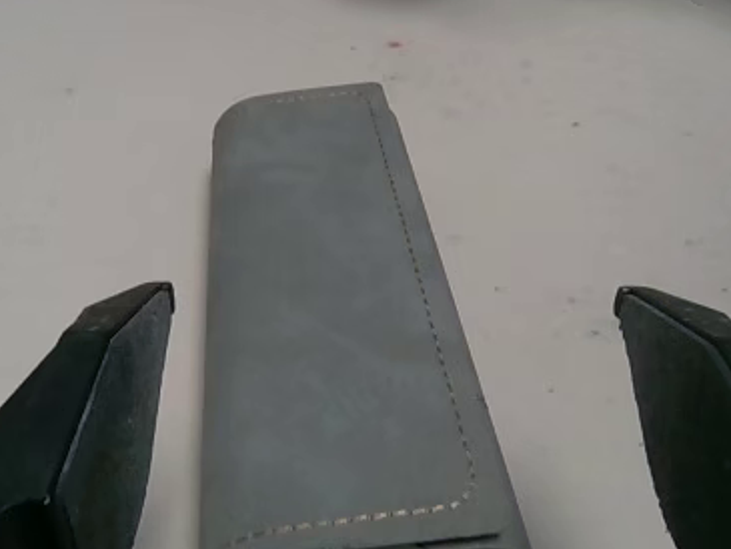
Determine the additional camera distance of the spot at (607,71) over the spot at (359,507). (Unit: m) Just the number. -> 0.170
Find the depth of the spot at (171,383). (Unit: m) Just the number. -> 0.193
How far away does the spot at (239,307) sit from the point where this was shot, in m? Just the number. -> 0.178
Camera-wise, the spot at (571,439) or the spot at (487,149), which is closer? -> spot at (571,439)
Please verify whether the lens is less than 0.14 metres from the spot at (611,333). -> No.
